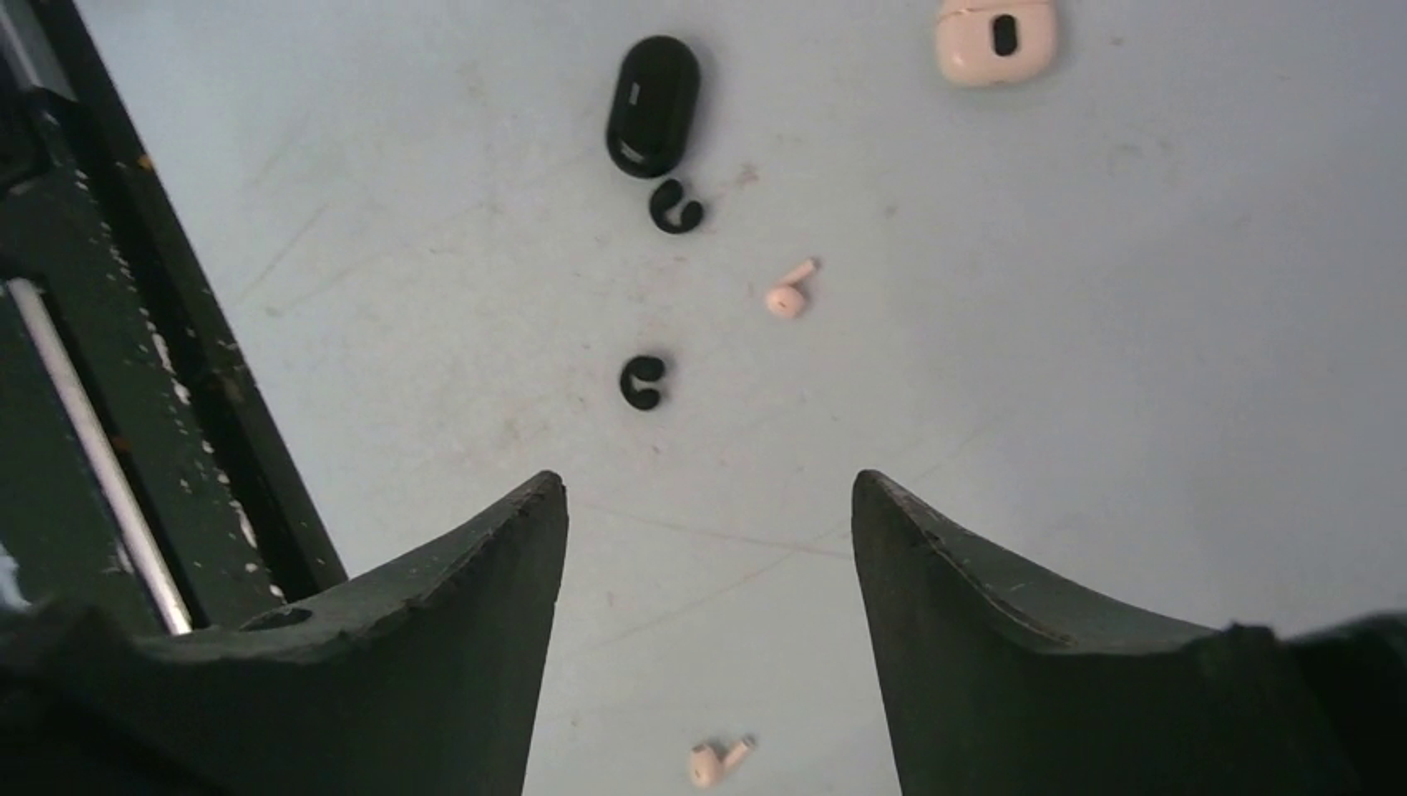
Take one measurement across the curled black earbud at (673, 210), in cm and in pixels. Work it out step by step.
Real span ≈ 2.5 cm
Endpoints: (654, 191), (692, 228)
Apparent span = √((692 − 654)² + (228 − 191)²) = 53 px
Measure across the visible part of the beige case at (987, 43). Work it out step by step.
Real span ≈ 5.3 cm
Endpoints: (936, 43), (1056, 43)
Apparent span = 1056 − 936 = 120 px
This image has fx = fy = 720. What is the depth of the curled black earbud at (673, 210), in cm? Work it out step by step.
Distance from the camera = focal length × real span ÷ apparent span = 720 × 2.5 ÷ 53 = 34.0 cm
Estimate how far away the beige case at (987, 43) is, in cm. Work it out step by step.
Distance from the camera = focal length × real span ÷ apparent span = 720 × 5.3 ÷ 120 = 31.8 cm
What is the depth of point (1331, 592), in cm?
33.1
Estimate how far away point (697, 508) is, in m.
0.35
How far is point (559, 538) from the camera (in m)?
0.14
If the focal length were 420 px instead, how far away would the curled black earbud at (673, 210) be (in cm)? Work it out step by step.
Distance from the camera = focal length × real span ÷ apparent span = 420 × 2.5 ÷ 53 = 19.8 cm
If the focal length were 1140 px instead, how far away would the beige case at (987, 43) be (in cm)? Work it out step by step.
Distance from the camera = focal length × real span ÷ apparent span = 1140 × 5.3 ÷ 120 = 50.4 cm
